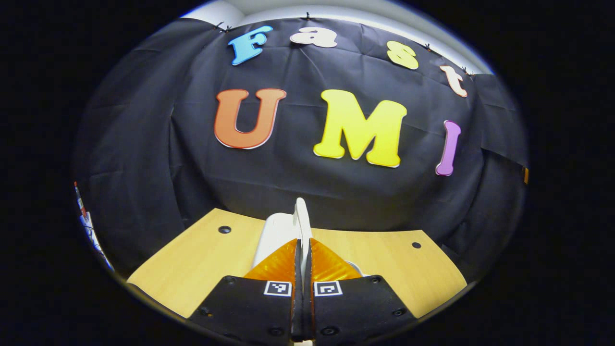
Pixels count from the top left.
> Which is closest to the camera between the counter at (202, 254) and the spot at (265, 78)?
counter at (202, 254)
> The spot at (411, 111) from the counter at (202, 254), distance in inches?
38.1
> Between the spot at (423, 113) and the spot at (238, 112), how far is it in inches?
30.8
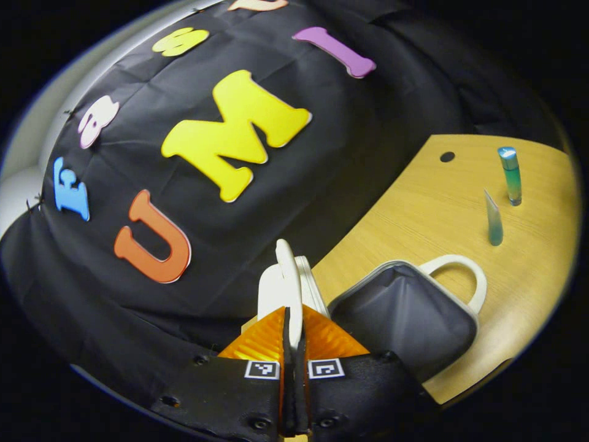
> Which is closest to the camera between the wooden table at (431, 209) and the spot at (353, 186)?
wooden table at (431, 209)
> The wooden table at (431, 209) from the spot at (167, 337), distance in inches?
42.1
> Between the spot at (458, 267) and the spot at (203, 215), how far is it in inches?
24.6
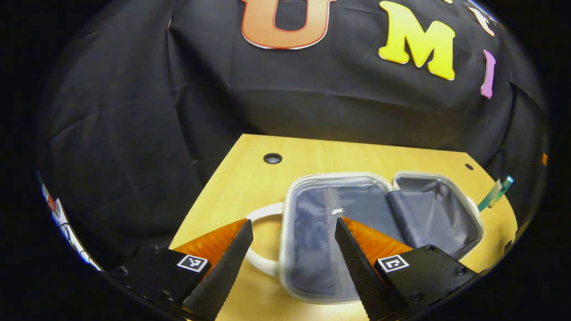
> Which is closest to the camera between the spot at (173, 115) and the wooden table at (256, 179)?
wooden table at (256, 179)
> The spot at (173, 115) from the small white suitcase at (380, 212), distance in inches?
26.2
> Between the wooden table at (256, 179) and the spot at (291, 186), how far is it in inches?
5.2
